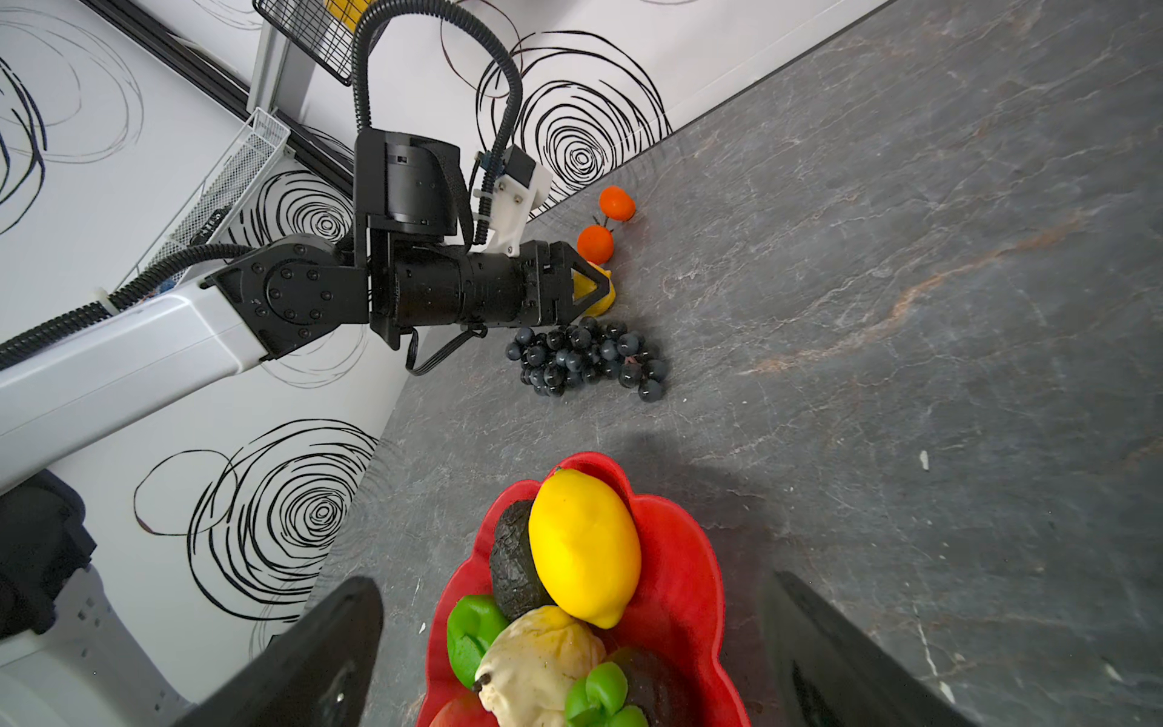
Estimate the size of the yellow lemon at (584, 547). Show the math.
True size ~ 7.3 cm
Edges: (528, 525), (640, 569)
Apparent size = sqrt((640 - 528)**2 + (569 - 525)**2) = 120 px
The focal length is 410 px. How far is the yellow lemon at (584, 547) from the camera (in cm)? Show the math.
Depth = focal length * true size / apparent size = 410 * 7.3 / 120 = 24.9 cm
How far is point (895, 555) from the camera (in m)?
0.191
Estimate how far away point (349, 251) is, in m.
0.275
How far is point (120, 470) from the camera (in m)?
0.578
